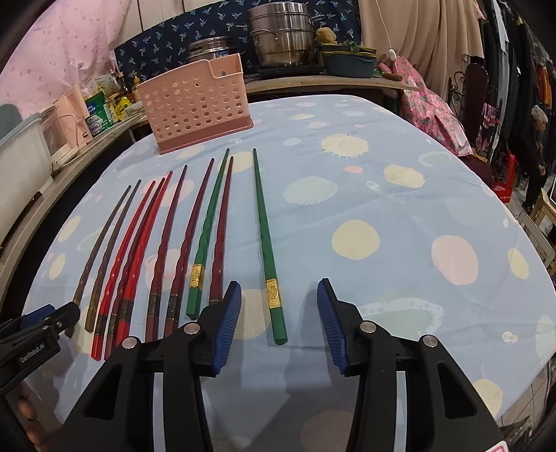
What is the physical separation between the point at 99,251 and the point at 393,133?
16.66 inches

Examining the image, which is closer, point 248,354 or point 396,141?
point 248,354

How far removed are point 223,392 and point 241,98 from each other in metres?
0.386

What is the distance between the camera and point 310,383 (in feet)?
0.284

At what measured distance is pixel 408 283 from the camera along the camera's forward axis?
11.6cm

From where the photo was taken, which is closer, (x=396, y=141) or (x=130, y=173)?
(x=396, y=141)

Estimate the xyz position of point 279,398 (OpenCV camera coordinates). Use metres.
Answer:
(0.001, 0.085, 0.083)

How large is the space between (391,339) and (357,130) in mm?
299

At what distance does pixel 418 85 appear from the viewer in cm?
67.4

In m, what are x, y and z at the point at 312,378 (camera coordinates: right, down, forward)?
(0.017, 0.076, 0.088)

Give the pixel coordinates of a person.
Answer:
(539, 138)

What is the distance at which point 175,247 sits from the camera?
170 mm

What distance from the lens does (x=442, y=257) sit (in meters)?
0.122

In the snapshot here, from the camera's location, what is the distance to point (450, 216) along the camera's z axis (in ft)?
0.481

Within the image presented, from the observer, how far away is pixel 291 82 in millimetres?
591

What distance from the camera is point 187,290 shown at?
0.138 m

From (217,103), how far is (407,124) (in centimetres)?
33.3

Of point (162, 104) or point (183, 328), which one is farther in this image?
point (162, 104)

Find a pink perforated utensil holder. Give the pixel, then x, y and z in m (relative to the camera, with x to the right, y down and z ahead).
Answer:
(198, 110), at (-0.134, -0.196, 0.312)
